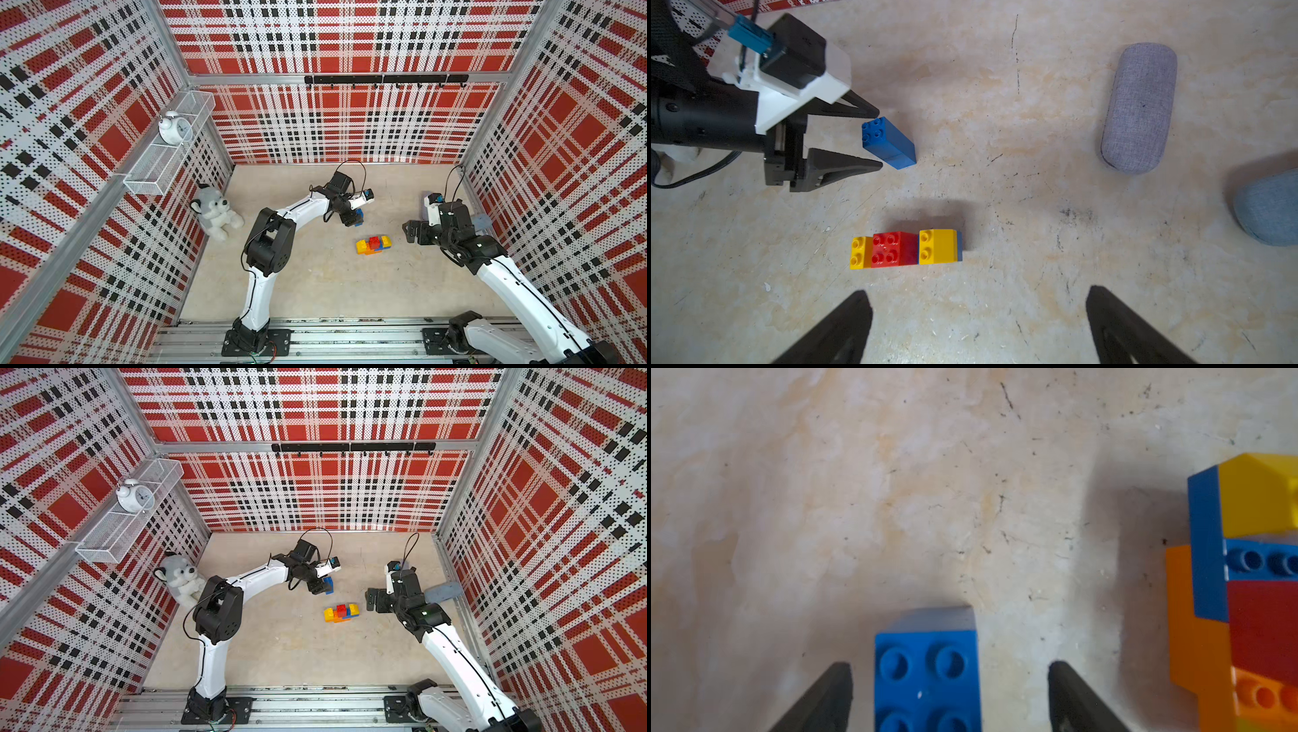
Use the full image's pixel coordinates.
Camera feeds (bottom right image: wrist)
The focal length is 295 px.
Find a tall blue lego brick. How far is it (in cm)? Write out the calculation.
Position in the image: (928, 693)
Edge pixels: (874, 683), (979, 680)
Size in pixels = √((979 - 874)² + (683 - 680)²) = 105 px
Real size ≈ 3.0 cm
Distance from the camera = focal length × real size / size in pixels = 295 × 3.0 / 105 = 8.4 cm
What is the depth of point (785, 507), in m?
0.180
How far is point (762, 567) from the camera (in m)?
0.174
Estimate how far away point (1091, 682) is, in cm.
15.0
